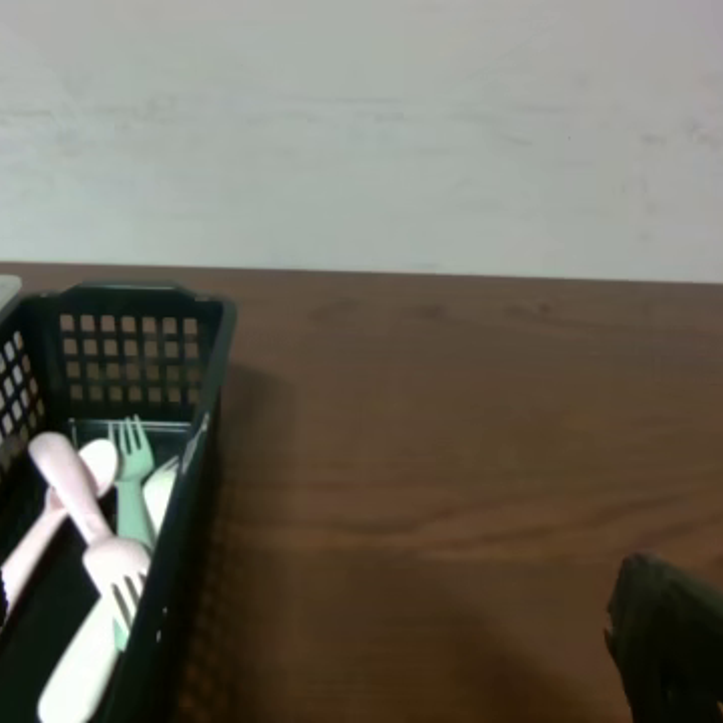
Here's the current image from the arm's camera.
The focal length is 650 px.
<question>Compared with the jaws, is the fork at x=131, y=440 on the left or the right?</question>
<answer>left</answer>
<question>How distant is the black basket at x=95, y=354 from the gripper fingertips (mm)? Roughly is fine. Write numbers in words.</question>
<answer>three hundred twenty-one millimetres</answer>
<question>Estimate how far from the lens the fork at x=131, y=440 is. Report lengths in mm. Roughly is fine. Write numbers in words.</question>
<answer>three hundred sixty-three millimetres</answer>
